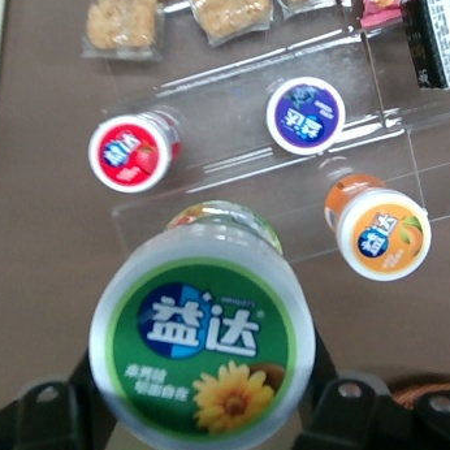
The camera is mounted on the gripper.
**narrower than 100 mm, the green lid @ (202, 355)? Yes or no?**
Yes.

